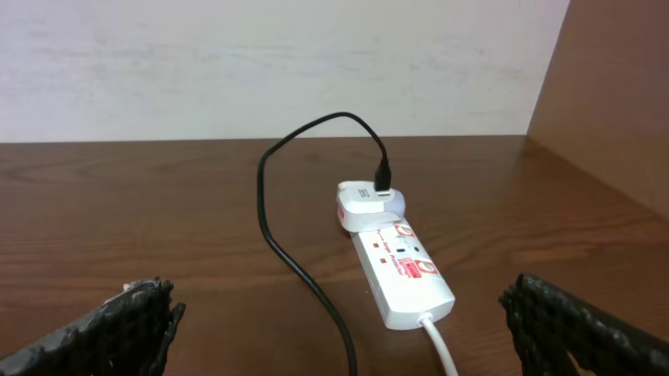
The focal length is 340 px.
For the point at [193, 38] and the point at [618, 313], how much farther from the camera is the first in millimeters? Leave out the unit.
195

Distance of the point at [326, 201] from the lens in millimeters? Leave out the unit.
446

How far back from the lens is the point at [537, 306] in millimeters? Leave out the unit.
81

